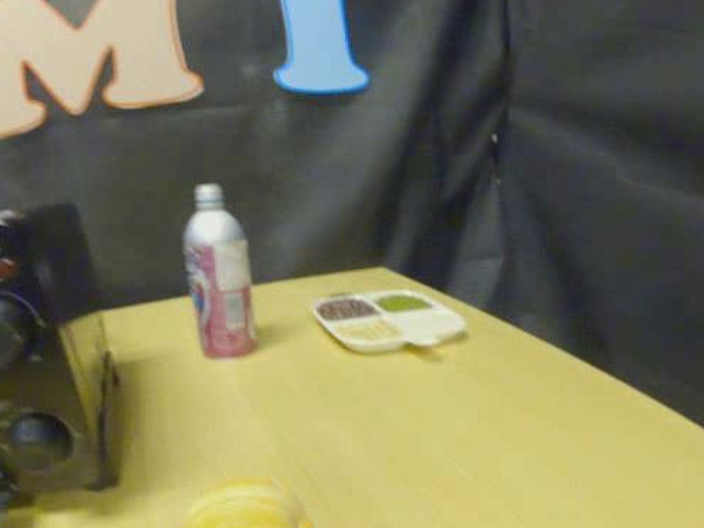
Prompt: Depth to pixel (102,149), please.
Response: approximately 62.9cm

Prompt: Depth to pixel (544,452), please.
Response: approximately 30.6cm

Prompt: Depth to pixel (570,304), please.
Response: approximately 81.5cm

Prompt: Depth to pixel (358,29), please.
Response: approximately 73.2cm

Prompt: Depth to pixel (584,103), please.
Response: approximately 71.8cm

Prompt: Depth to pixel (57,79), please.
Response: approximately 56.8cm

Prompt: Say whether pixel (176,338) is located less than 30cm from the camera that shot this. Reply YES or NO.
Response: NO

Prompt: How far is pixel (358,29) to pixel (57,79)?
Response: approximately 49.3cm

